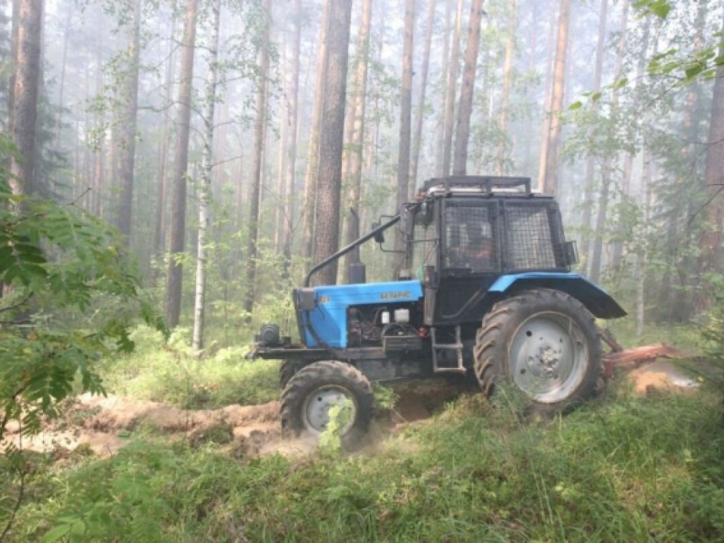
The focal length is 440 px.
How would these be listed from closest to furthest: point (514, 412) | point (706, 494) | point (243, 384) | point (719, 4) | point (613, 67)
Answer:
point (706, 494)
point (514, 412)
point (243, 384)
point (719, 4)
point (613, 67)

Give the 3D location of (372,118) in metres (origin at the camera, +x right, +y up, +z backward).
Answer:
(0.37, 5.39, -15.58)

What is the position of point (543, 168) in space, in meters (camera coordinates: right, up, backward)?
(7.24, 4.11, -17.50)

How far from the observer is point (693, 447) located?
312cm

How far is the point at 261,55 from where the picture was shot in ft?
55.8

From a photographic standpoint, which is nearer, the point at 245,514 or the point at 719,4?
the point at 245,514

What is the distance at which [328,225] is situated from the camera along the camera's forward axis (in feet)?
23.7

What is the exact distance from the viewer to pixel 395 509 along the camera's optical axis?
108 inches

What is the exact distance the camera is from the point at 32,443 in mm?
3683

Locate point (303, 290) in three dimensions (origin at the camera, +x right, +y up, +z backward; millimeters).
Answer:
(-669, -218, -5068)

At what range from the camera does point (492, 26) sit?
1694 centimetres

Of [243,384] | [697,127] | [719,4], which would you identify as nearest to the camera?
[243,384]

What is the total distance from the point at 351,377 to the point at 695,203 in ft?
33.2

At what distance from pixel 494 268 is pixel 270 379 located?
3390 mm

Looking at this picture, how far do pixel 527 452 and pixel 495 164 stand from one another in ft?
52.5

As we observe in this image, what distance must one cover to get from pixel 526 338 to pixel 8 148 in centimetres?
451

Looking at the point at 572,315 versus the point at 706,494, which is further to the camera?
the point at 572,315

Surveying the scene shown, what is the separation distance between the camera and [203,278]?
742 centimetres

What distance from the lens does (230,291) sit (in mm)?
14439

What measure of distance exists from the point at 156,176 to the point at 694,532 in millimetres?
23010

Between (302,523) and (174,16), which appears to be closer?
(302,523)

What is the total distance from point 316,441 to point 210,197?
4464 millimetres

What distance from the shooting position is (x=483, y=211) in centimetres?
483
